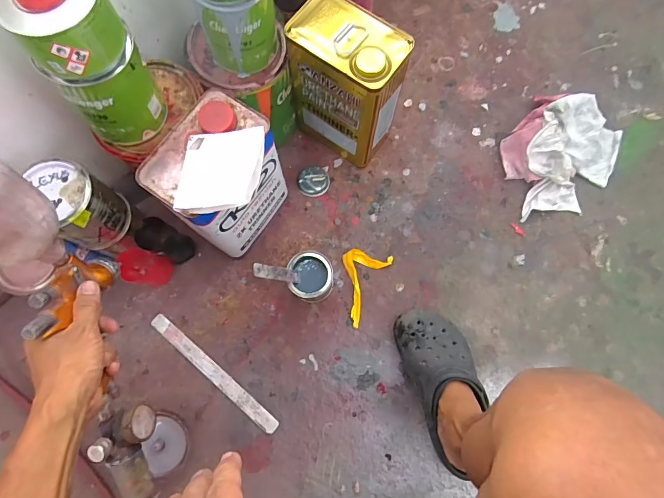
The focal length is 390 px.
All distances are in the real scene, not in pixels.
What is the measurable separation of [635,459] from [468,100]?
780 millimetres

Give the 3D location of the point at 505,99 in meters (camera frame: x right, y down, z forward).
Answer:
(0.378, -0.323, 0.830)

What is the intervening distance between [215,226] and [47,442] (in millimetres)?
298

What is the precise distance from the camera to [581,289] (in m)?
0.703

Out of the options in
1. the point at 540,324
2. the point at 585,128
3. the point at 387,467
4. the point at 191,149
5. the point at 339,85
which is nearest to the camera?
the point at 191,149

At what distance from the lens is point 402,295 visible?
704 mm

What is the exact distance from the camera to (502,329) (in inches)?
27.11

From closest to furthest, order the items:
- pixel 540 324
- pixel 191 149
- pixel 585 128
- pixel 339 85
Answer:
1. pixel 191 149
2. pixel 339 85
3. pixel 540 324
4. pixel 585 128

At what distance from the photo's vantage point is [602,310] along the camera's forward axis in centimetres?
69.6

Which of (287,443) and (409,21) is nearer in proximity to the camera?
(287,443)

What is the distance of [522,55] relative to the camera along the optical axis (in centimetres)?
85.8

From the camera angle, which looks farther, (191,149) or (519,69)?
(519,69)

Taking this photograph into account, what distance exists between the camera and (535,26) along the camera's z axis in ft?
2.882

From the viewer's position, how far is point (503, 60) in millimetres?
855

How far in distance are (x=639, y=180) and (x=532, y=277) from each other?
313mm

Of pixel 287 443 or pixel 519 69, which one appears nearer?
pixel 287 443

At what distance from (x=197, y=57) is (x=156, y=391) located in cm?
55.7

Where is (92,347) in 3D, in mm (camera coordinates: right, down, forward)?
(-246, 102, 400)

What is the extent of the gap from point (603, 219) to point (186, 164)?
0.760 metres

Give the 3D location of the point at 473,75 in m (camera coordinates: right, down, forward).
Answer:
(0.309, -0.380, 0.838)

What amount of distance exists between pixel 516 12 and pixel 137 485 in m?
1.131

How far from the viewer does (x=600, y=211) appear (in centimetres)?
75.2

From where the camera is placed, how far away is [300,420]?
0.657m
